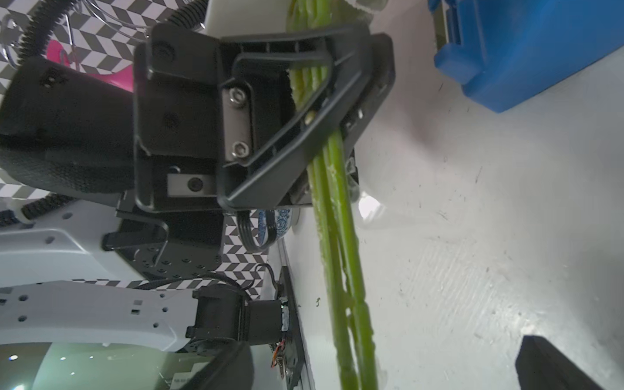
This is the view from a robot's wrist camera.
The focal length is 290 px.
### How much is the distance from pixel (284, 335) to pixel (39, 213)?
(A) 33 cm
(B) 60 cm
A

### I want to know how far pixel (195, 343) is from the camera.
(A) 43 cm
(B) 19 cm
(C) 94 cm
A

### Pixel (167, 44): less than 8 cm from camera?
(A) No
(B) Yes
A

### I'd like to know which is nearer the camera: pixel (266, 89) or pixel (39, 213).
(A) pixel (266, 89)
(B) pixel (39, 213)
A

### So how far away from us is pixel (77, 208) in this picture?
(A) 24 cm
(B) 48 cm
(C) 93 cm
A

